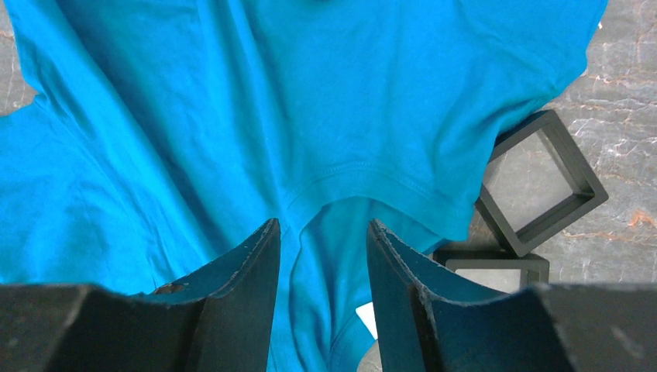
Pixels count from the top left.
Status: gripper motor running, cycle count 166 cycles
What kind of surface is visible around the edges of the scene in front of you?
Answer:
A grey, marble-like surface with veins
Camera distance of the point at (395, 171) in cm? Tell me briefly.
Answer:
Depth: 22.6 cm.
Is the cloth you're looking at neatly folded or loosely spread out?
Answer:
Loosely spread out, with wrinkles
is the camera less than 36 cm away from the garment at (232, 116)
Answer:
Yes.
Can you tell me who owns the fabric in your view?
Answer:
No, I can't tell who owns it from the photo.
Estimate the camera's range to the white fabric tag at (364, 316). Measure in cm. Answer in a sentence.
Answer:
The depth is 23.2 cm.
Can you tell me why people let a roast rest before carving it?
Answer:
Resting lets the juices settle back into the meat, so less runs out when it's cut.
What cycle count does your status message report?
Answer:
166 cycles
